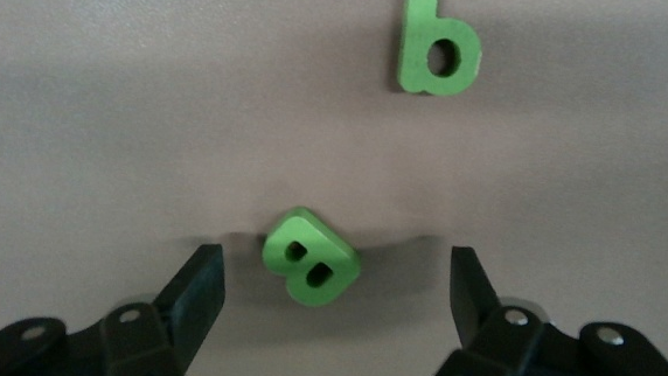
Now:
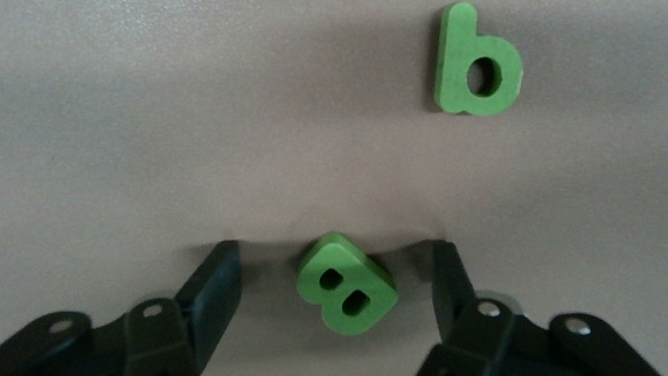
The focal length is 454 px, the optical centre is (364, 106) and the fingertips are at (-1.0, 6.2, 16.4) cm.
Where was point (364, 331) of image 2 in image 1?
[327, 303]
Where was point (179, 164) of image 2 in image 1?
[164, 156]
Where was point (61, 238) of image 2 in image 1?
[48, 229]
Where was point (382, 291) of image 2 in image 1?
[345, 264]
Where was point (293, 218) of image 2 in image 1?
[273, 207]
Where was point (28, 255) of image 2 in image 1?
[15, 243]
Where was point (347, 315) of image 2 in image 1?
[311, 287]
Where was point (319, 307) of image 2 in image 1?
[284, 279]
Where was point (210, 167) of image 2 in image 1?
[193, 159]
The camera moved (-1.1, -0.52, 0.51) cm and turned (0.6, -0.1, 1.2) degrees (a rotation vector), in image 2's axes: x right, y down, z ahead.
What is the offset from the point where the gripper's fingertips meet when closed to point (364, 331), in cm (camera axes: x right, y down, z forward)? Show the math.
In image 1: (327, 303)
Lens distortion: small
Without the rotation = (327, 303) rotated by (-0.6, 0.1, -1.2) degrees = (332, 309)
Shift in x = 332 - 364 = -32 px
Pixels from centre = 332 - 364 = -32 px
Depth = (focal length * move right - pixels from centre * move ahead) / shift = (454 * (-1.1) - (-32) * 0.51) / (-32) = (-499.4 - (-16.32)) / (-32) = -483.08 / (-32) = 15.1 cm
Right of the camera = (x - centre x) * depth / focal length = (364 - 364) * 15.1 / 454 = 0.0 cm
Down from the camera = (y - centre y) * depth / focal length = (331 - 106) * 15.1 / 454 = 7.5 cm
From the fingertips = (right, down, depth) - fingertips = (0.0, 7.5, 15.1) - (-1.0, 6.2, 16.4) = (1.0, 1.3, -1.3) cm
Between the fingers? maybe
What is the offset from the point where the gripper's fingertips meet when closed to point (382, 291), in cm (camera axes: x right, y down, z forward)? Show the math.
In image 1: (345, 264)
Lens distortion: small
Without the rotation = (345, 264) rotated by (-0.6, 0.1, -1.2) degrees = (349, 270)
Shift in x = 349 - 382 = -33 px
Pixels from centre = 349 - 364 = -15 px
Depth = (focal length * move right - pixels from centre * move ahead) / shift = (454 * (-1.1) - (-15) * 0.51) / (-33) = (-499.4 - (-7.65)) / (-33) = -491.75 / (-33) = 14.9 cm
Right of the camera = (x - centre x) * depth / focal length = (382 - 364) * 14.9 / 454 = 0.6 cm
Down from the camera = (y - centre y) * depth / focal length = (291 - 106) * 14.9 / 454 = 6.1 cm
From the fingertips = (right, down, depth) - fingertips = (0.6, 6.1, 14.9) - (-1.0, 6.2, 16.4) = (1.6, -0.1, -1.5) cm
Between the fingers? yes
